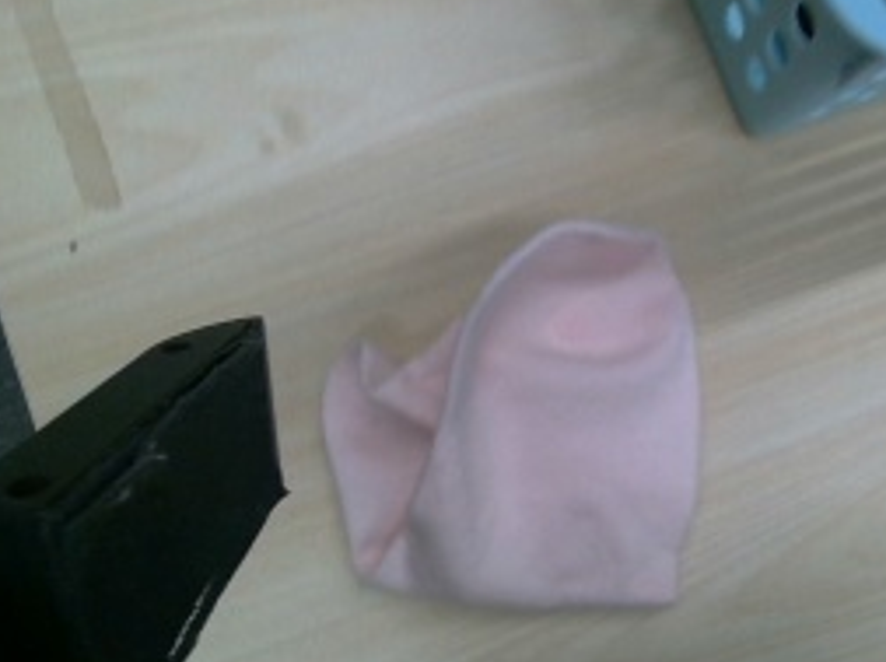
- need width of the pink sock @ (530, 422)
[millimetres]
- 99 millimetres.
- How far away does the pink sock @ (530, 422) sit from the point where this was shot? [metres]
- 0.188 metres.
